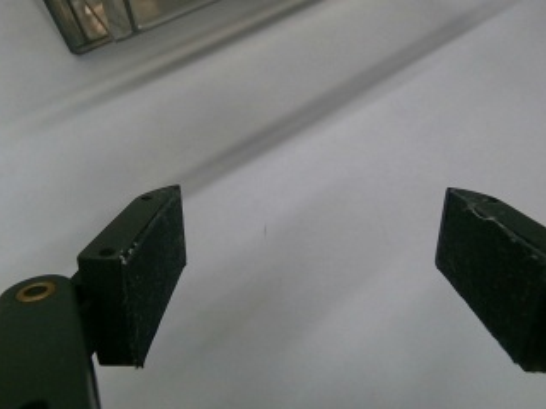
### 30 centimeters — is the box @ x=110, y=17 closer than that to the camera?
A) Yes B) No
A)

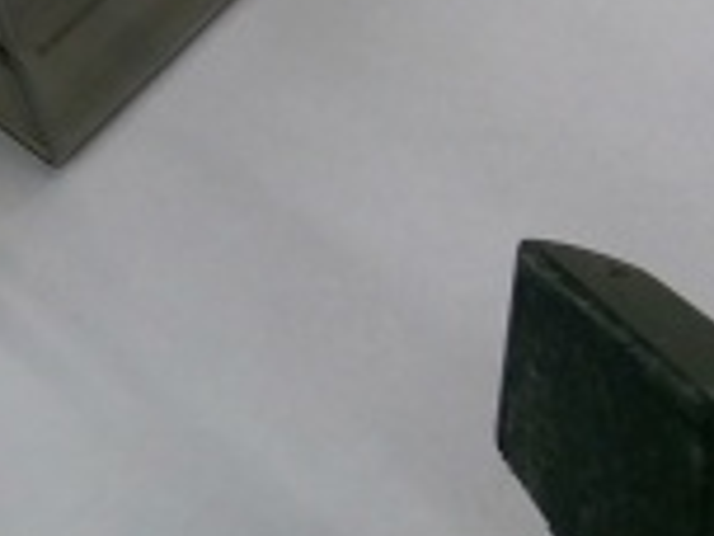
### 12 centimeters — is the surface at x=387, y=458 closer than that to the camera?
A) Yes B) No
B)

